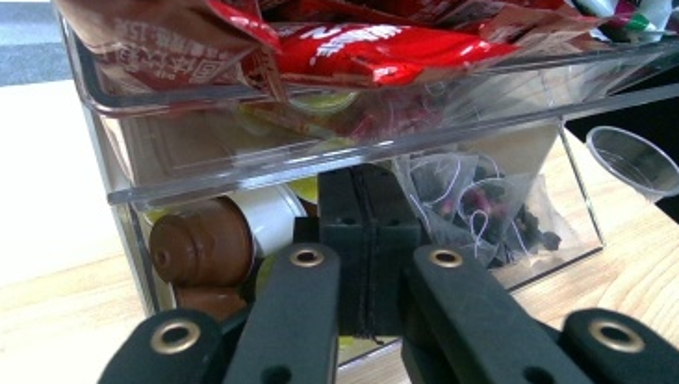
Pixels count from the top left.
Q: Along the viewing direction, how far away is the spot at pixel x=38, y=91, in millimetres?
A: 341 millimetres
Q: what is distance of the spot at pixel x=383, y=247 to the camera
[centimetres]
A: 9.1 centimetres
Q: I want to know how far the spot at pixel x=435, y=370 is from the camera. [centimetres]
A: 7.1 centimetres
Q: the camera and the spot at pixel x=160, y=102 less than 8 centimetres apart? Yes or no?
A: yes
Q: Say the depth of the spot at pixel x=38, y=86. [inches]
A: 13.6 inches
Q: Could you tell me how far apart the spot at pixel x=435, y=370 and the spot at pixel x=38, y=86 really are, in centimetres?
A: 41.1 centimetres
